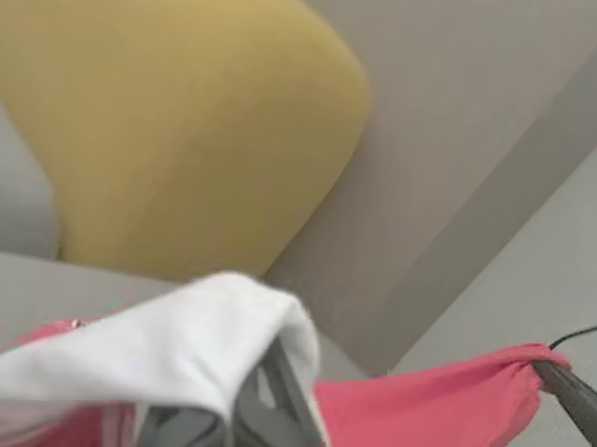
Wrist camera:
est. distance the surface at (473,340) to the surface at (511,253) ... 15.6 cm
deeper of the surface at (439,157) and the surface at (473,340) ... the surface at (473,340)
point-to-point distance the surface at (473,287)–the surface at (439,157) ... 29.9 cm
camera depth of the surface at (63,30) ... 86.5 cm
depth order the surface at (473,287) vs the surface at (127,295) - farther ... the surface at (473,287)
